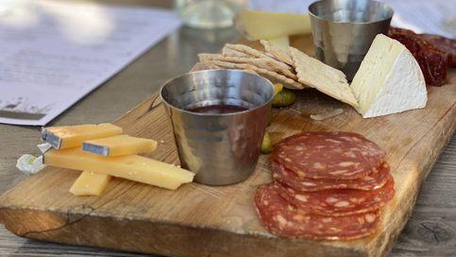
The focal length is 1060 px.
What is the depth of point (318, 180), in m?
0.543
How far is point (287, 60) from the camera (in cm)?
67.2
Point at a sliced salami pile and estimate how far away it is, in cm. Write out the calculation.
Position in the image: (325, 187)
Edges: (255, 203), (390, 173)
Size in the image = √((390 - 255)² + (203 - 173)²) = 138 px
Real size ≈ 7.1 cm
Distance from the camera = focal length · real size / size in the image = 1060 · 7.1 / 138 = 54.5 cm
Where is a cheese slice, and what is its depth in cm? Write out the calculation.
Position in the image: (121, 166)
Edges: (43, 155), (193, 178)
Size in the image = √((193 - 43)² + (178 - 155)²) = 152 px
Real size ≈ 8.1 cm
Distance from the camera = focal length · real size / size in the image = 1060 · 8.1 / 152 = 56.5 cm
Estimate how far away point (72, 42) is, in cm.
90.1
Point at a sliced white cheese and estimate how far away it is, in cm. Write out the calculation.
Position in the image: (388, 80)
Edges: (388, 113), (389, 38)
Size in the image = √((389 - 388)² + (113 - 38)²) = 75 px
Real size ≈ 4.7 cm
Distance from the camera = focal length · real size / size in the image = 1060 · 4.7 / 75 = 66.4 cm
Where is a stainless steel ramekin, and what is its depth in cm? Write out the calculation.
Position in the image: (218, 132)
Edges: (213, 70), (224, 184)
Size in the image = √((224 - 213)² + (184 - 70)²) = 115 px
Real size ≈ 6.2 cm
Distance from the camera = focal length · real size / size in the image = 1060 · 6.2 / 115 = 57.1 cm
